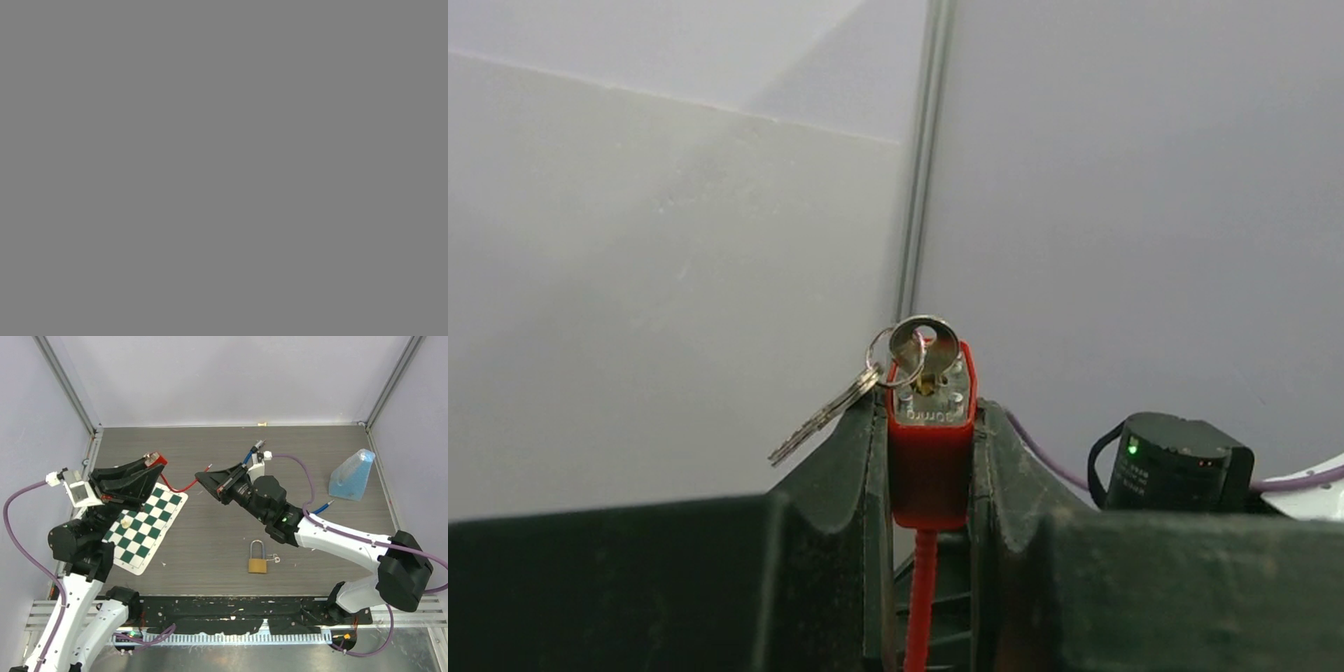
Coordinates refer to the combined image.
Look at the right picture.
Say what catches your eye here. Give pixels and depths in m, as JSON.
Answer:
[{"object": "key", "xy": [916, 348], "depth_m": 0.130}]

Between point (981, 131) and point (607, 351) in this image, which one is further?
point (981, 131)

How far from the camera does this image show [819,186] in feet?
2.89

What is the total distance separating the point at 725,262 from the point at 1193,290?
615 millimetres

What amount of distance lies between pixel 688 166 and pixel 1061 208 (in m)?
0.51

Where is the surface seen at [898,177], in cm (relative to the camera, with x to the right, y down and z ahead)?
(0.5, -26.2, 100.2)

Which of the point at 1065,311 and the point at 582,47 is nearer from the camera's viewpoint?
the point at 582,47

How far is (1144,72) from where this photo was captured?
78.0 cm

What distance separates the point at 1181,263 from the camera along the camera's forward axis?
0.78 metres

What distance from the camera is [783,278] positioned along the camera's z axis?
0.87 m

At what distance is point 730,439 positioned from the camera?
34.30 inches

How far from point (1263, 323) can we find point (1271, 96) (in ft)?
0.91

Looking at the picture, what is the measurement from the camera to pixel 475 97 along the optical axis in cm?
55.0

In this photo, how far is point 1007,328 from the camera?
38.25 inches

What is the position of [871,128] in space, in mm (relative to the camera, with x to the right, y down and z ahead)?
(-36, -314, 928)

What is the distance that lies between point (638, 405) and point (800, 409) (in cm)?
27.3

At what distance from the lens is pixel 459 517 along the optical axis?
2.069 ft

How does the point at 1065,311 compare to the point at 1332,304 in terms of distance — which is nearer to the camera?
the point at 1332,304
